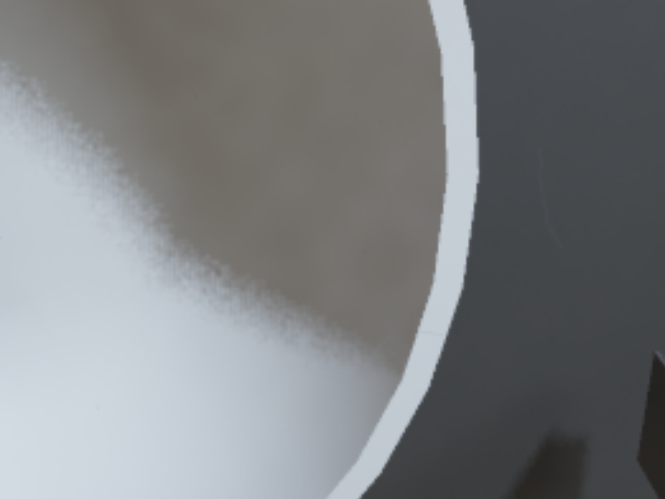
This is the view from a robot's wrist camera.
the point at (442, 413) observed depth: 12.5 centimetres.
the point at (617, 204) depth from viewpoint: 11.2 centimetres.
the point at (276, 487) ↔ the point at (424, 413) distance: 3.4 centimetres.
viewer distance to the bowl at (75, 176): 10.9 centimetres.
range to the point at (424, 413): 12.5 centimetres.
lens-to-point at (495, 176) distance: 11.1 centimetres.
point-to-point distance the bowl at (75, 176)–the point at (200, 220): 1.8 centimetres.
